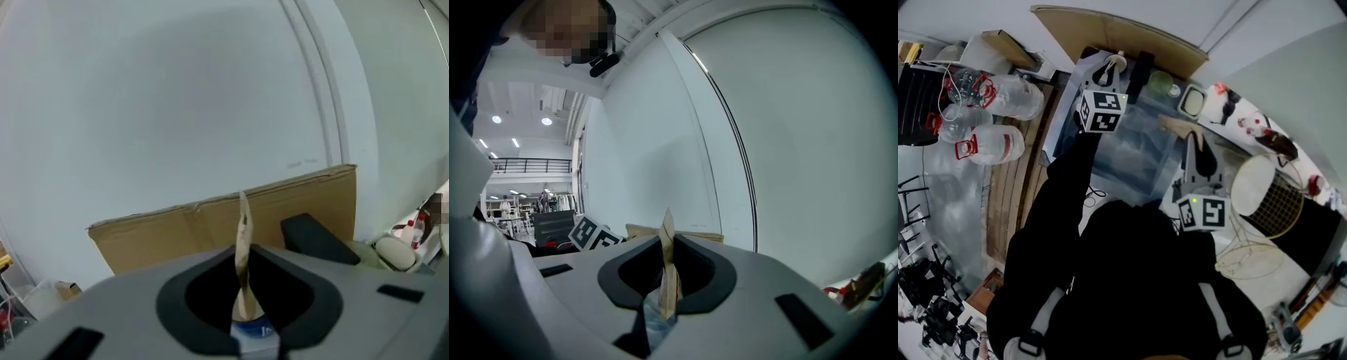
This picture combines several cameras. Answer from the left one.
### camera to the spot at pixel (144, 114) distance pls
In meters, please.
0.246 meters

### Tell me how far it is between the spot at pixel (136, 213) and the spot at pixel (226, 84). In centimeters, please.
30.8 centimeters

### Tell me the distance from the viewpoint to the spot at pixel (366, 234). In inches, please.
9.9 inches

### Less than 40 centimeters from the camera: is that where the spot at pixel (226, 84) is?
yes

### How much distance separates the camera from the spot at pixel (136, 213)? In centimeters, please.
28.9 centimeters

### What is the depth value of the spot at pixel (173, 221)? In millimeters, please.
266 millimeters

